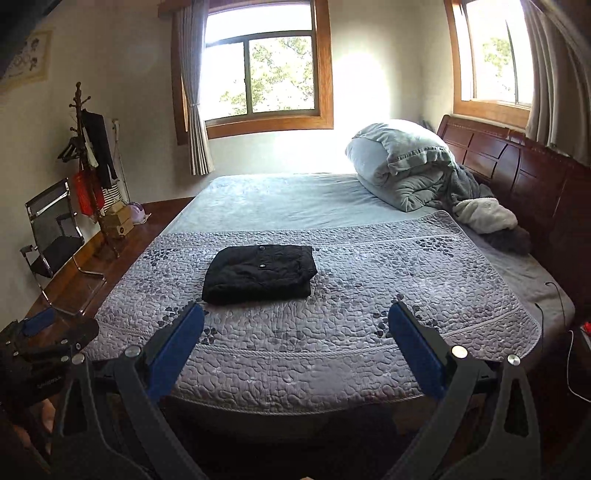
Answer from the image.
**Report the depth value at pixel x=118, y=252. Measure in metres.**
~1.695 metres

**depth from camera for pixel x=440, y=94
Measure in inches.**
~57.4 inches

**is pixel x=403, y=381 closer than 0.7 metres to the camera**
yes

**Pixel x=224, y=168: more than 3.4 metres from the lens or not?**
no

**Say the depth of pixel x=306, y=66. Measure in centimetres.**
~177.1 centimetres

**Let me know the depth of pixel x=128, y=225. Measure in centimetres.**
~197.5 centimetres

